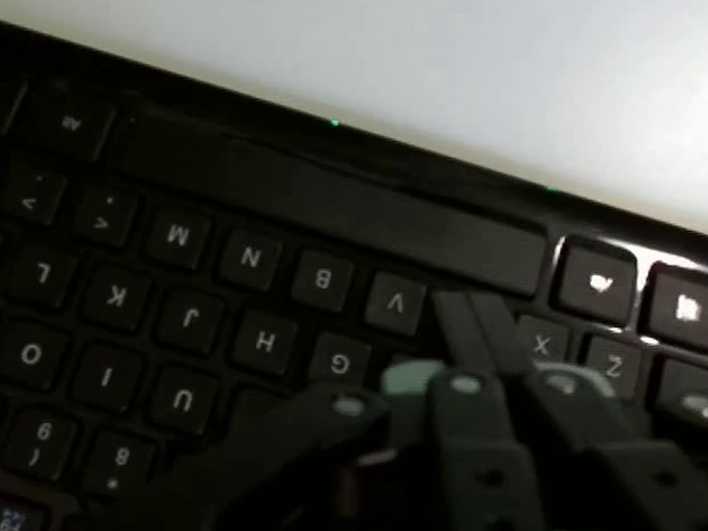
[INFO] depth at the computer keyboard near 186,323: 20.2 cm
[INFO] closer: pixel 542,398 or the keycaps near 114,298: pixel 542,398
[INFO] foreground pick, pixel 71,521 vs pixel 690,504: pixel 690,504
[INFO] further back: pixel 273,469 or pixel 66,264: pixel 66,264
[INFO] nearest to cam (pixel 629,480|pixel 496,216): pixel 629,480
[INFO] pixel 66,264 to the computer keyboard near 186,323 straight line: 3.3 cm
